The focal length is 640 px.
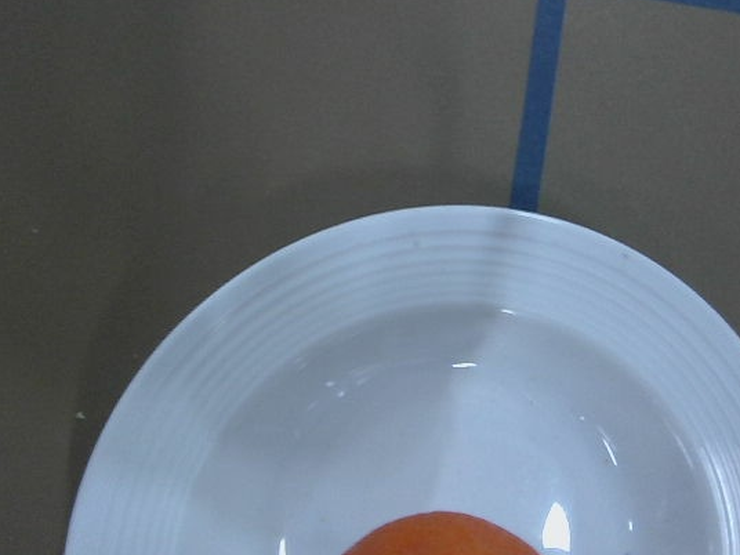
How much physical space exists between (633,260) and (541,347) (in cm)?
3.7

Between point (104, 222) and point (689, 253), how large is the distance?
0.657 feet

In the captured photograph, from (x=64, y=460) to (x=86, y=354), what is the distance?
0.115 ft

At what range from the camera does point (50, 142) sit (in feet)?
0.705

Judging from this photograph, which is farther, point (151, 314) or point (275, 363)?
point (151, 314)

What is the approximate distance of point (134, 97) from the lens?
216mm

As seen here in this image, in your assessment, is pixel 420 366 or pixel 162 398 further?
pixel 420 366

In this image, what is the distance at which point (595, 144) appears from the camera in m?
0.221

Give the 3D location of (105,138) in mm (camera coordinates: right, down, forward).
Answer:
(-87, -46, 215)

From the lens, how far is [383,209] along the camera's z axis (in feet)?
0.716

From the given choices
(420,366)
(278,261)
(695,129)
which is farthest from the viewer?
(695,129)

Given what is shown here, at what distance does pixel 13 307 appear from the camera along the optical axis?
0.213 metres

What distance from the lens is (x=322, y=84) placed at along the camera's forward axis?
0.218 m

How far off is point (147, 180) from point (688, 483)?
0.644ft

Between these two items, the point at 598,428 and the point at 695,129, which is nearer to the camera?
the point at 598,428

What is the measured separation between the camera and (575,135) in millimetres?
221

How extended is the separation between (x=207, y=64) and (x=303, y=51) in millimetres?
32

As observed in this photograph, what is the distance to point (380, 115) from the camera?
219mm

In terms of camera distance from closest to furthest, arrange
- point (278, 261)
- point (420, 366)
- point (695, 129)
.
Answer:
point (278, 261) < point (420, 366) < point (695, 129)

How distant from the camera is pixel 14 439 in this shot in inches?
8.35

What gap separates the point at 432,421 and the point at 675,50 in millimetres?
155

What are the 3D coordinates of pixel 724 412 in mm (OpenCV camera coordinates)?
(104, 40, 185)

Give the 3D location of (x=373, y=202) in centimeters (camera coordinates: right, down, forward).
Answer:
(0.1, -2.6, 21.8)
